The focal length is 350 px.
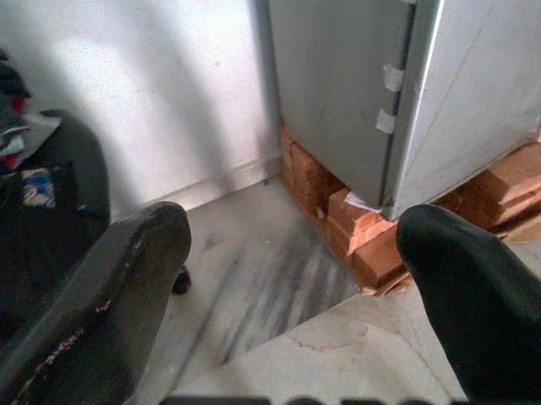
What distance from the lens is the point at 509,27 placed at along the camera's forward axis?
1.557ft

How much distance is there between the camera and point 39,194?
0.433 meters

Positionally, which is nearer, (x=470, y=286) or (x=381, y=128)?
(x=470, y=286)

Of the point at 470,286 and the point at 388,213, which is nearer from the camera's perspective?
the point at 470,286

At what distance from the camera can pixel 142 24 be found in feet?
2.243

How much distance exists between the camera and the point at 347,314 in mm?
793

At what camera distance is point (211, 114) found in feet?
2.897

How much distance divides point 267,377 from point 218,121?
24.65 inches

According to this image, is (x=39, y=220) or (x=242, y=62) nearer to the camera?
(x=39, y=220)

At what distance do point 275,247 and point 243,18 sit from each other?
1.837 ft

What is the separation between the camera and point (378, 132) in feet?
1.891

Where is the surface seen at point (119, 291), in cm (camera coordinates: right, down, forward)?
(-2.8, 1.6, 6.2)

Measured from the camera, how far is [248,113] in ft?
3.062

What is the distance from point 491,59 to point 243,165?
0.685 meters

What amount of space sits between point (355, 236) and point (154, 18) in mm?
624

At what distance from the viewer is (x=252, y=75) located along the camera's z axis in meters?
0.867

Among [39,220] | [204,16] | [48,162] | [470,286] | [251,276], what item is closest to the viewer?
[470,286]

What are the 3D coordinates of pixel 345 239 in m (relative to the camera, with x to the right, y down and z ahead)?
(0.169, 0.087, 0.806)

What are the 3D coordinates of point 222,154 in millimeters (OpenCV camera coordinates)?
(-143, -134, 980)

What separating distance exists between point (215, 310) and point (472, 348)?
82.0 cm

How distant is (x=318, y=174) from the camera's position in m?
0.876

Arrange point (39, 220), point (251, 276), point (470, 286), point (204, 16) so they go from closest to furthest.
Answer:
point (470, 286) → point (39, 220) → point (204, 16) → point (251, 276)

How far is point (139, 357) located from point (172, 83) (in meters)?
0.802
